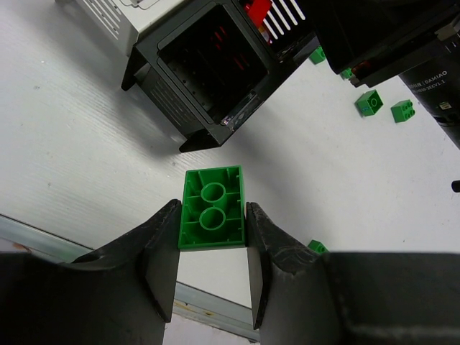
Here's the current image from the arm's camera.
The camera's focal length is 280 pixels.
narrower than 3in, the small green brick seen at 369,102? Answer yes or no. yes
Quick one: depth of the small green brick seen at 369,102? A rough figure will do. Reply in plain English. Around 19in.
